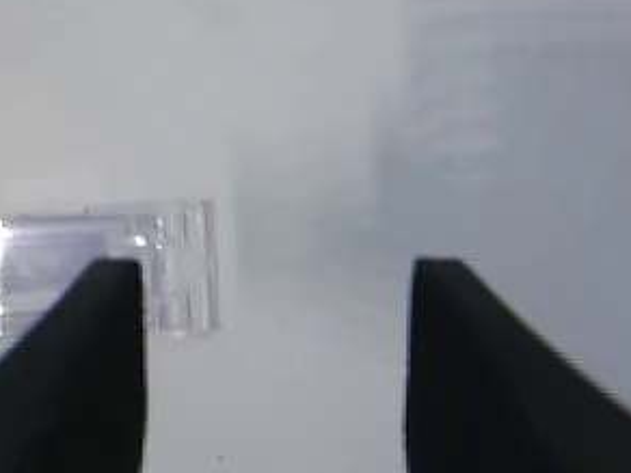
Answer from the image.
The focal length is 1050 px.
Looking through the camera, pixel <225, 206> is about 315 mm away.
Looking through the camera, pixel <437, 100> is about 314 mm away.
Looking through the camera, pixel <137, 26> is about 307 mm away.
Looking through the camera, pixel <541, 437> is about 83 mm away.
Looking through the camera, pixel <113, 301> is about 105 mm away.
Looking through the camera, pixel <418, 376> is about 117 mm away.
